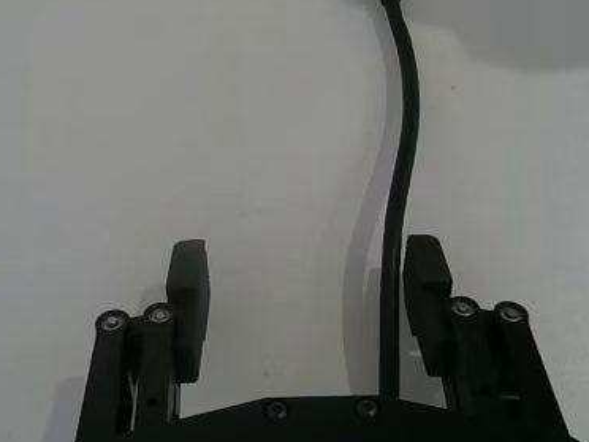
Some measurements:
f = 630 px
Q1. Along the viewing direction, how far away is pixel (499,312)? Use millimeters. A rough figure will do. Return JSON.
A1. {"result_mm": 151}

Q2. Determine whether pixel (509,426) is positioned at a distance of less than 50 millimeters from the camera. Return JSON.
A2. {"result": false}

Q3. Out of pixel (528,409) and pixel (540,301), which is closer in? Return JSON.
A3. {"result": "pixel (528,409)"}

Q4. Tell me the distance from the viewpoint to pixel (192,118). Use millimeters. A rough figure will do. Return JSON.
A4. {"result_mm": 217}

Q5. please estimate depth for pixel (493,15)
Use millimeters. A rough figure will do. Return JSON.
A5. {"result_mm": 220}

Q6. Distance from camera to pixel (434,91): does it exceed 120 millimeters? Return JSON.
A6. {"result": true}

